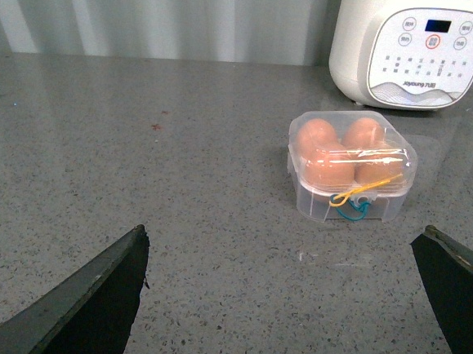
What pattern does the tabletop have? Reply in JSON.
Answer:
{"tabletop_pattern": "speckled"}
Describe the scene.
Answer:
A clear plastic container of reddish-orange, egg-shaped items sits on a dark grey speckled surface, with yellow and blue ties at its front. A white appliance with buttons and a small display stands behind it at the upper right. Two dark gripper fingers reach in from the lower left and right.
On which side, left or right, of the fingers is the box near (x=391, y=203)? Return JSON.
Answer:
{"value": "right"}
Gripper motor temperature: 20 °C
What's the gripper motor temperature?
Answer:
The gripper motor temperature is 20 °C.
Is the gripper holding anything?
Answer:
No, there is nothing between the gripper's fingers.
